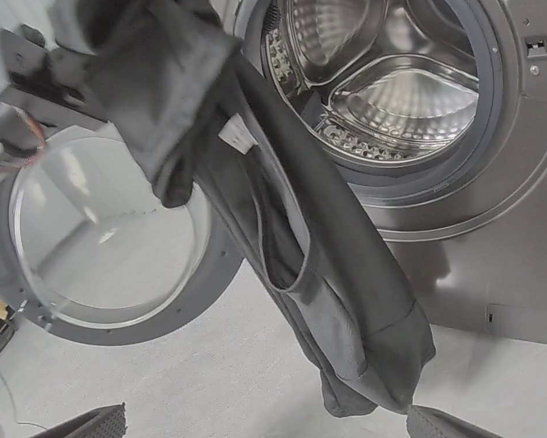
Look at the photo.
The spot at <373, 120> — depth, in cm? 62.8 cm, roughly.
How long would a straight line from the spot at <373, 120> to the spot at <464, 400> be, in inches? Close to 22.1 in.
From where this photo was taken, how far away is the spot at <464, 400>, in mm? It's about 390 mm away.
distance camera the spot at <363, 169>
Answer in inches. 18.2 in from the camera.
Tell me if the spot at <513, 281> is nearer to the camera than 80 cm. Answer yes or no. yes
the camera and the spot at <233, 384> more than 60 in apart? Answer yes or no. no
